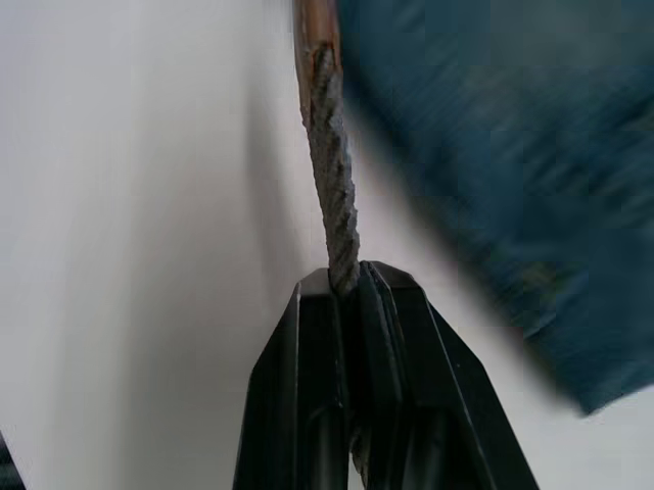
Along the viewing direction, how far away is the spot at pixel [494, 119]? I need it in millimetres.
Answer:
147 millimetres
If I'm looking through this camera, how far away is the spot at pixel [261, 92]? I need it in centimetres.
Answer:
17.2 centimetres
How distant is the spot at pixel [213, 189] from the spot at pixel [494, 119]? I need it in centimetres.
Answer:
11.2 centimetres
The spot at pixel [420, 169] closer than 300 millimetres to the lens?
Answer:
yes
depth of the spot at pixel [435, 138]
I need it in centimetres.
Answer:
14.4 centimetres
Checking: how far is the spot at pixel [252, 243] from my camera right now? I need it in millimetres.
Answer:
157 millimetres
